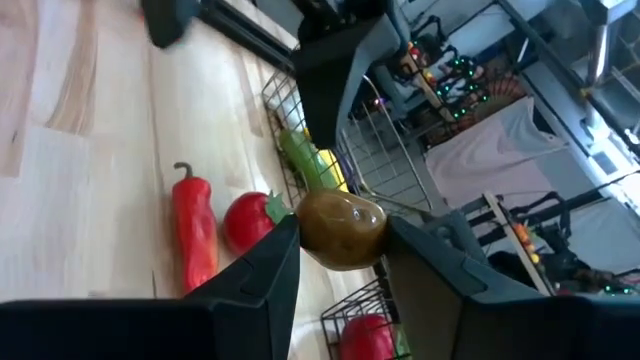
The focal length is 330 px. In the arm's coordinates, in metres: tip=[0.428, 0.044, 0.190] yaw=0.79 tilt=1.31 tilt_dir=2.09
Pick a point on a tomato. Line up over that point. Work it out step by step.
Tomato: pixel (367, 340)
Going straight down, the gripper lands at: (349, 232)
Error right in the picture ≈ 0.222 m
Error up in the picture ≈ 0.069 m (measured parallel to the ground, though from here the point appears below the landing spot)
Picture right, in the arm's axes = (cos(yaw), sin(yaw)) = (cos(0.79), sin(0.79)) = (0.704, 0.710)
Picture up, in the arm's axes = (-sin(yaw), cos(yaw)) = (-0.710, 0.704)
Move = error right * picture right + error up * picture up = 0.222 * (0.704, 0.710) + 0.069 * (-0.710, 0.704) = (0.107, 0.206) m
Target = tip + move = (0.428, 0.044) + (0.107, 0.206) = (0.535, 0.250) m
Length of the move = sqrt(0.107^2 + 0.206^2) = 0.232 m
Lined up before moving (within 0.02 m)? 0.232 >= 0.02, so no
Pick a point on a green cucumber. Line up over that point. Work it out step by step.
Green cucumber: pixel (301, 151)
Going straight down, the gripper lands at: (349, 232)
Error right in the picture ≈ 0.119 m (measured parallel to the ground, though from here the point appears left of the landing spot)
Error up in the picture ≈ 0.304 m
Picture right, in the arm's axes = (cos(yaw), sin(yaw)) = (cos(0.79), sin(0.79)) = (0.704, 0.710)
Picture up, in the arm's axes = (-sin(yaw), cos(yaw)) = (-0.710, 0.704)
Move = error right * picture right + error up * picture up = 0.119 * (0.704, 0.710) + 0.304 * (-0.710, 0.704) = (-0.132, 0.299) m
Target = tip + move = (0.428, 0.044) + (-0.132, 0.299) = (0.296, 0.343) m
Length of the move = sqrt((-0.132)^2 + 0.299^2) = 0.327 m
Lined up before moving (within 0.02 m)? 0.327 >= 0.02, so no
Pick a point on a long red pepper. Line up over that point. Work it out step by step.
Long red pepper: pixel (192, 190)
Going straight down, the gripper lands at: (349, 232)
Error right in the picture ≈ -0.003 m
Error up in the picture ≈ 0.135 m
Picture right, in the arm's axes = (cos(yaw), sin(yaw)) = (cos(0.79), sin(0.79)) = (0.704, 0.710)
Picture up, in the arm's axes = (-sin(yaw), cos(yaw)) = (-0.710, 0.704)
Move = error right * picture right + error up * picture up = -0.003 * (0.704, 0.710) + 0.135 * (-0.710, 0.704) = (-0.098, 0.093) m
Target = tip + move = (0.428, 0.044) + (-0.098, 0.093) = (0.330, 0.137) m
Length of the move = sqrt((-0.098)^2 + 0.093^2) = 0.135 m
Lined up before moving (within 0.02 m)? 0.135 >= 0.02, so no
